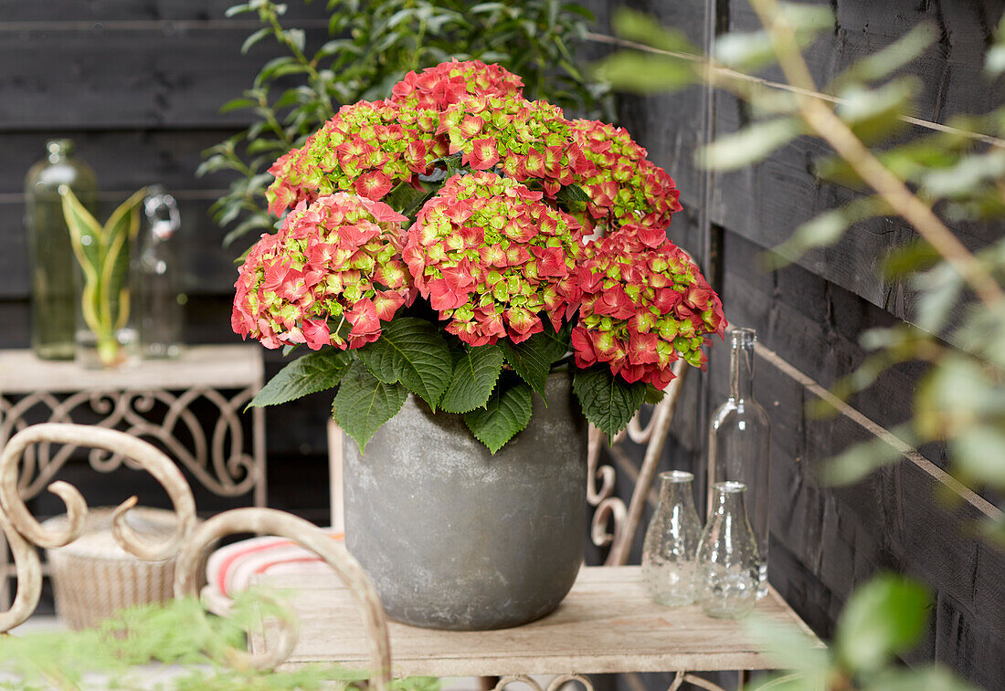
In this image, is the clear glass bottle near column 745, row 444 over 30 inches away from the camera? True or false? True
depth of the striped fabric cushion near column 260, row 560 Around 212 centimeters
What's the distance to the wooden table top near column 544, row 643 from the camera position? Around 150 centimeters
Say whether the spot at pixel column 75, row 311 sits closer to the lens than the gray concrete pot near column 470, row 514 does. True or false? False
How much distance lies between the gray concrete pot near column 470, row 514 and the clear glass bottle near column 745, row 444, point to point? Around 29 centimeters
